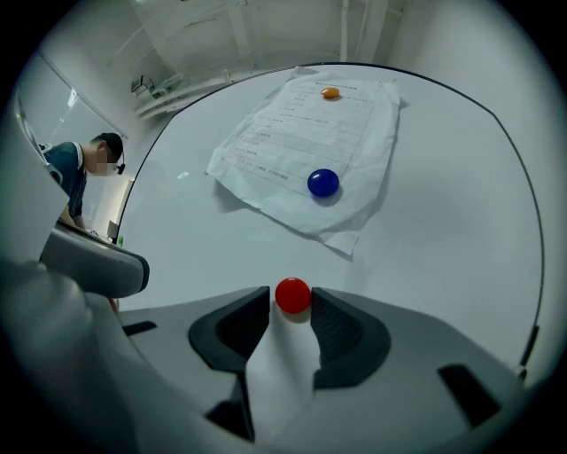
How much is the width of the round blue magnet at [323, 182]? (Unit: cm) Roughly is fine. About 3 cm across.
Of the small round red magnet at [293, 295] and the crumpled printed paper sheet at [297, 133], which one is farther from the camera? The crumpled printed paper sheet is the farther one.
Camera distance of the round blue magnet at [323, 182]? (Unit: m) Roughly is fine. Roughly 0.12 m.
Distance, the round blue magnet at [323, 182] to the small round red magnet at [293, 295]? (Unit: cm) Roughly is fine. That's roughly 11 cm.
